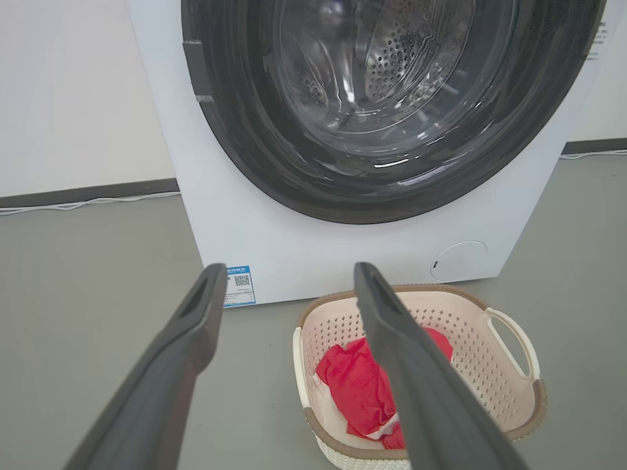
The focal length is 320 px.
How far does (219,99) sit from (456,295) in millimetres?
447

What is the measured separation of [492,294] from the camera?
0.682m

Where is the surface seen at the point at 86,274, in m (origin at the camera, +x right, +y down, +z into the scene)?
(-0.549, 0.096, 0.735)

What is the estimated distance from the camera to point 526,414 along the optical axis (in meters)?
0.396

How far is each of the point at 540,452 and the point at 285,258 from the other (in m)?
0.475

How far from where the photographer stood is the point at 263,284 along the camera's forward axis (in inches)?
24.51

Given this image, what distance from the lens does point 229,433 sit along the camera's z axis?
1.584 ft

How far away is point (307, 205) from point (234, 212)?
121mm

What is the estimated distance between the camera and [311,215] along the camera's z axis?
499mm

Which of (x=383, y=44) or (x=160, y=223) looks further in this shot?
(x=160, y=223)

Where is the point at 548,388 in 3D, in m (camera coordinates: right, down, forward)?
(0.380, 0.249, 0.531)

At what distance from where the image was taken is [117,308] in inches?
26.02

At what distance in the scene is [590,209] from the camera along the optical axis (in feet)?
2.940

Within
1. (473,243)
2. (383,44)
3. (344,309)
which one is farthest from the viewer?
(473,243)

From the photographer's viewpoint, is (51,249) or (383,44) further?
(51,249)

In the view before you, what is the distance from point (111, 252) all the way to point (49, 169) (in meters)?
0.452

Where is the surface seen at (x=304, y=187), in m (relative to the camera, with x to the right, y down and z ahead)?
(-0.015, -0.071, 0.469)

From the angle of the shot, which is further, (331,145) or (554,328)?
(554,328)

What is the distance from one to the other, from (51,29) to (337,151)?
0.839 metres

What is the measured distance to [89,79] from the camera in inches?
32.20

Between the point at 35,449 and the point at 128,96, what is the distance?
843 mm

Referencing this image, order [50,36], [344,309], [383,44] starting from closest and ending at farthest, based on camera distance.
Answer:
[383,44], [344,309], [50,36]

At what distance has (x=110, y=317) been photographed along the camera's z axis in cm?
64.3
